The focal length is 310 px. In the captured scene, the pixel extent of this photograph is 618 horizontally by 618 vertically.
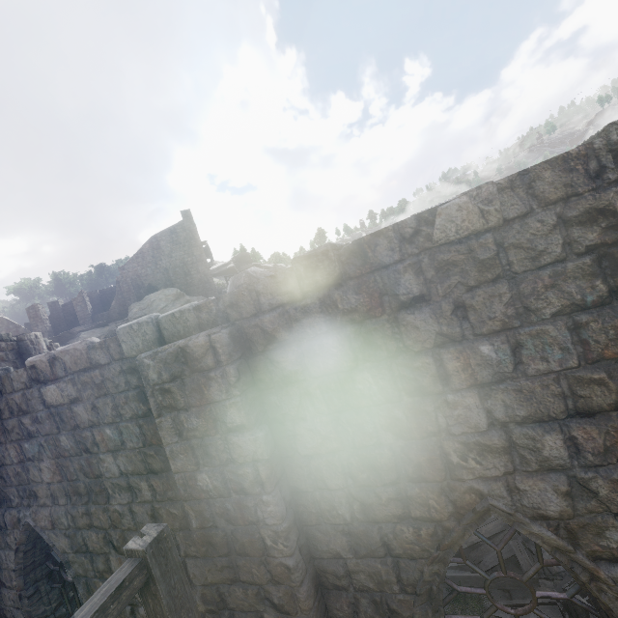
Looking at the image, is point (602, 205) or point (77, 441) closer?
point (602, 205)

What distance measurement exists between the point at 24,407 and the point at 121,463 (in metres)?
2.13

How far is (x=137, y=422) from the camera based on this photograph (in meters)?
4.25

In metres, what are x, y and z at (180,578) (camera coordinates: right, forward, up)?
(-1.23, 2.94, -2.57)

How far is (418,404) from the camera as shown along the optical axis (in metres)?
2.89

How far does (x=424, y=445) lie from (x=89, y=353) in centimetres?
446

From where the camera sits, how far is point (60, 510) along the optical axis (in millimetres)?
5195

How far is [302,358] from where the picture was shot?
3219 mm

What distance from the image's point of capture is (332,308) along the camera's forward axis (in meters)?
3.01

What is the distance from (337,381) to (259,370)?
893 millimetres

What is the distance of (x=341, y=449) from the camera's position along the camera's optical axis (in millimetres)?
3264

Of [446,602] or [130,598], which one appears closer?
[130,598]

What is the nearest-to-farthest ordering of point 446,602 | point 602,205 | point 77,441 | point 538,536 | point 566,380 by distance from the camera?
point 602,205, point 566,380, point 538,536, point 446,602, point 77,441

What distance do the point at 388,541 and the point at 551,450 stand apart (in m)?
1.84

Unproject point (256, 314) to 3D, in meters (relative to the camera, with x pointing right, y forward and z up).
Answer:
(-0.56, 3.31, -0.06)

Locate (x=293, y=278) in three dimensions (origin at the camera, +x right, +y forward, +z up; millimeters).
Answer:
(-160, 3105, 306)

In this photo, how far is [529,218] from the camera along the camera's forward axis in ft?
7.79

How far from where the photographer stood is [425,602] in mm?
3230

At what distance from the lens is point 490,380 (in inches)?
104

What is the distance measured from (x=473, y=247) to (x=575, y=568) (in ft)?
9.54

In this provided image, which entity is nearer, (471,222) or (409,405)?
(471,222)

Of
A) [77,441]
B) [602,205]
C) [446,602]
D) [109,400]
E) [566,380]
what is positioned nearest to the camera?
[602,205]

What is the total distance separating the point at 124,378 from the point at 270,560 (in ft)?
9.43
